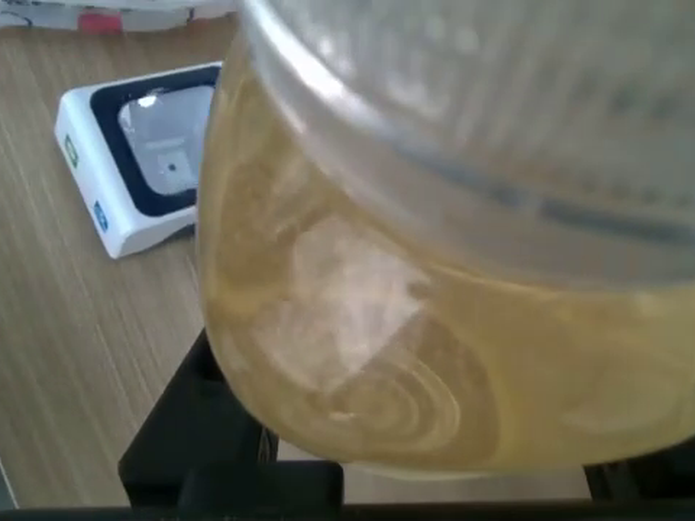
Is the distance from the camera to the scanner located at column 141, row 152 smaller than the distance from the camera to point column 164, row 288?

Yes

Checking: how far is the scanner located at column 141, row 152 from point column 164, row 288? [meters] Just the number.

0.095

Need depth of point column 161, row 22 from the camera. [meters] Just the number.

0.344

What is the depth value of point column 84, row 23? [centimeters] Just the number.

32.5

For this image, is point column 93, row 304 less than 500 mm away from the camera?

Yes

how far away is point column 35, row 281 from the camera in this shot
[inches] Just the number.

11.6

